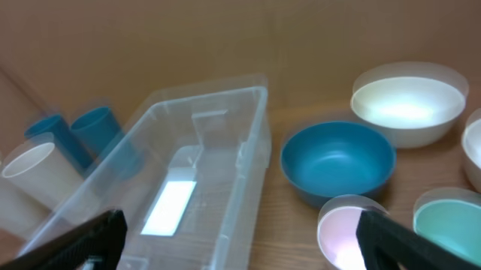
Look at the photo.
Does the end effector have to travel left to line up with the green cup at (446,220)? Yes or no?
No.

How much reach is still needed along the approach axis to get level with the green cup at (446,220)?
About 0.124 m.

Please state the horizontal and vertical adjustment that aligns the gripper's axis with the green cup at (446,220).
Right by 0.220 m, down by 0.119 m.

